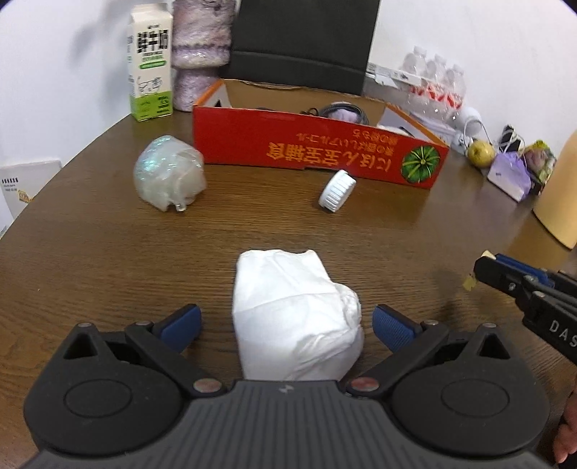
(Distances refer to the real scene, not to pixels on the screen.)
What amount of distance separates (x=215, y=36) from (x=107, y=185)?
1.094 ft

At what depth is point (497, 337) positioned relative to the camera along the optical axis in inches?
2.81

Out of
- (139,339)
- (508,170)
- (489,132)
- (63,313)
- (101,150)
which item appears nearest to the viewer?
(139,339)

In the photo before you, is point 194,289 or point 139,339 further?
point 194,289

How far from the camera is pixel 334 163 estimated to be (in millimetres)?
312

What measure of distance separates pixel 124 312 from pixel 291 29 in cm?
49.6

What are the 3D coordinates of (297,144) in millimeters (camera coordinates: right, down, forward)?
(12, -109, 291)

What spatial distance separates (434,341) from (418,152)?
0.293 m

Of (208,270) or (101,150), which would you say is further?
(101,150)

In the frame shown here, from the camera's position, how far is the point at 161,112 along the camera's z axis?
1.408 feet

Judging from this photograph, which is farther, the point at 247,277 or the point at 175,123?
the point at 175,123

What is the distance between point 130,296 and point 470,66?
0.844 m

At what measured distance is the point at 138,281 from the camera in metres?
0.167

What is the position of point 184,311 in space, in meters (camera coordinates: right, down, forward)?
(-0.050, 0.035, 0.122)

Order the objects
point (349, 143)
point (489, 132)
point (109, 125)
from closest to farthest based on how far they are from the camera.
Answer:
1. point (349, 143)
2. point (109, 125)
3. point (489, 132)

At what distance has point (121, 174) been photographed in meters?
0.268

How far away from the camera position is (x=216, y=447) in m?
0.038

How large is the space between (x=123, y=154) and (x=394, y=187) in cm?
36.9

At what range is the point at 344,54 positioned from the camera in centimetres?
40.4

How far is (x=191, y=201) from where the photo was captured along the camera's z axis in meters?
0.233

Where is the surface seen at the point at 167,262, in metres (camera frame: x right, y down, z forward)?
(-0.088, 0.016, 0.185)

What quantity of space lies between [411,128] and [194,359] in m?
0.443

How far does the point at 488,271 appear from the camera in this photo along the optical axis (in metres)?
0.152
